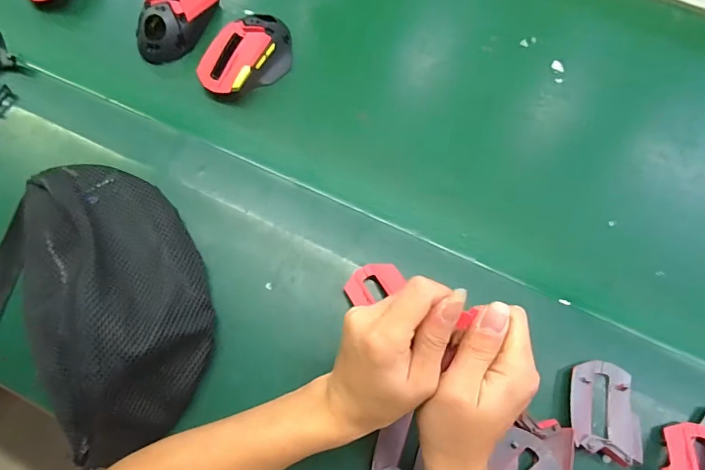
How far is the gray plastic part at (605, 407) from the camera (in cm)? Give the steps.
Opposite edges: (601, 360), (620, 464)
Physical span: about 9.0 cm
Apparent span = sqrt((620 - 601)^2 + (464 - 360)^2) = 106 px
Focal length: about 430 px
Distance = focal length * physical span / apparent span = 430 * 9.0 / 106 = 36.5 cm
